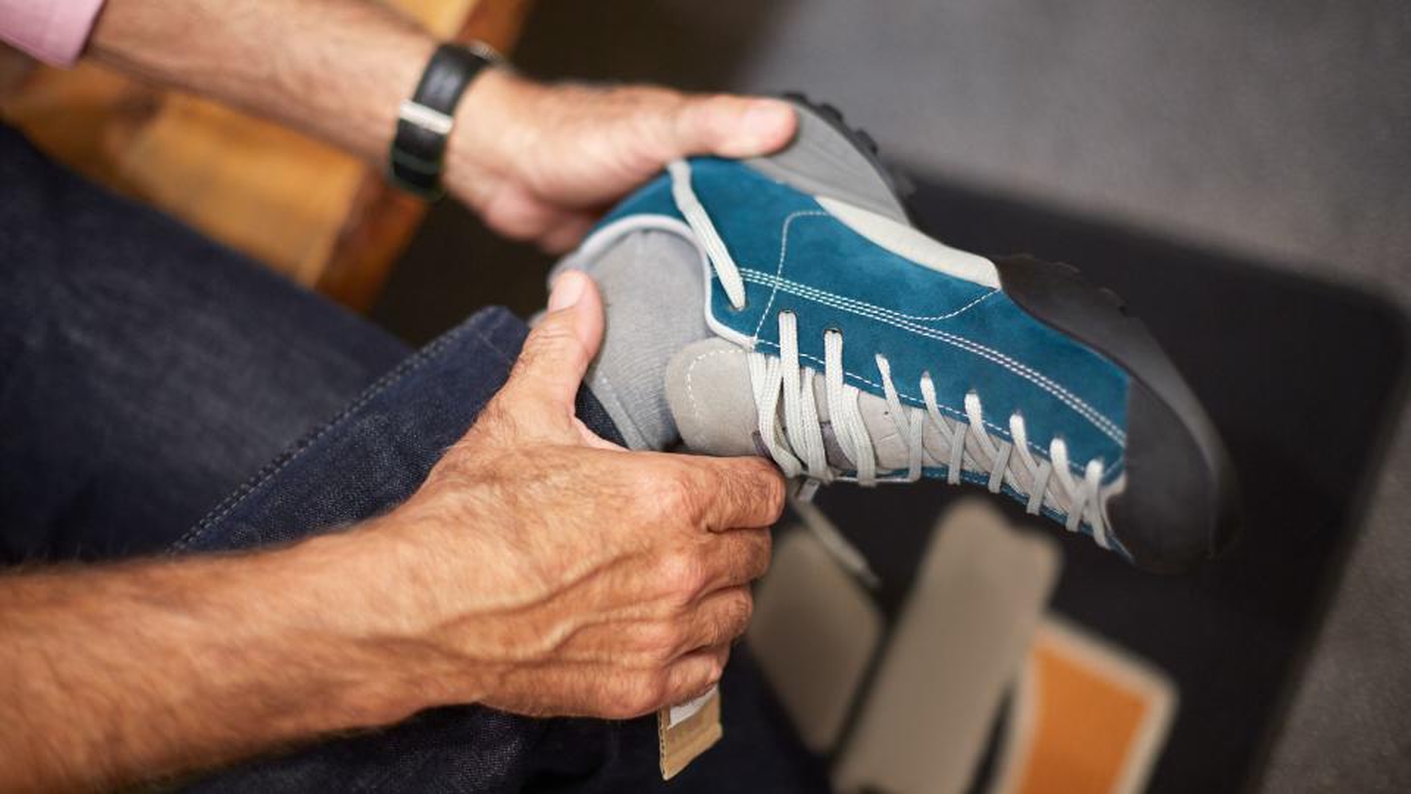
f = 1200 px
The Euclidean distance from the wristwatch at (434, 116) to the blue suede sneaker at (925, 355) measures 25.5 centimeters.
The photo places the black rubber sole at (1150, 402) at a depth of 46.2 centimeters.
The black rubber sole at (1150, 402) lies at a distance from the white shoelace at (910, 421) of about 9.4 centimeters.
